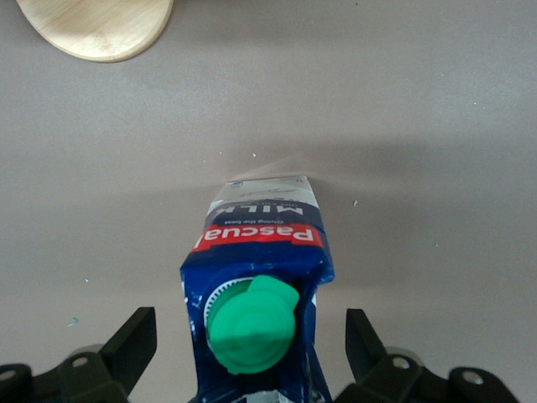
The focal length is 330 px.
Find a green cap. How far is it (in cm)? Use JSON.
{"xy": [252, 322], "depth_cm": 11.0}
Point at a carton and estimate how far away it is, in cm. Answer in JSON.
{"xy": [264, 231], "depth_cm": 13.9}
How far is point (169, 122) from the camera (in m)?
0.286
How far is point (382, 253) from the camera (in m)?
0.317
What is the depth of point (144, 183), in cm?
29.9
